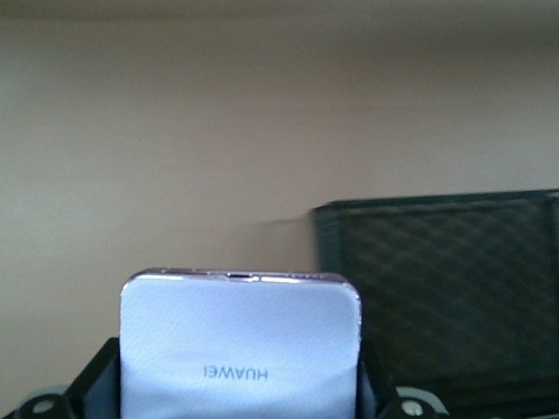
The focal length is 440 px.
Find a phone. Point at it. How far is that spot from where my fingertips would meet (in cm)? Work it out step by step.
Where the fingertips would meet: pixel (244, 355), depth ≈ 16.4 cm
Phone: pixel (239, 361), depth ≈ 13.6 cm
Ahead = object depth - fingertip depth = 13.6 - 16.4 = -2.8 cm
Right of the fingertips ≈ 0.0 cm
Down from the fingertips ≈ -0.8 cm
Distance = √(ahead² + right² + down²) = √((-2.8)² + 0.0² + (-0.8)²) = 2.9 cm
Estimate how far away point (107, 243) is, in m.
0.38
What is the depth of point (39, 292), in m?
0.36
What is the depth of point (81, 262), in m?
0.37
